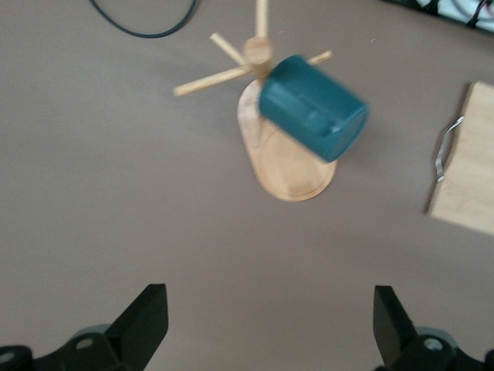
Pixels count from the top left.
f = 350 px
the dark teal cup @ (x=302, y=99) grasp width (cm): 7.0
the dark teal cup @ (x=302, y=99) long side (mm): 113
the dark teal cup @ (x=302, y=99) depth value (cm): 33.6
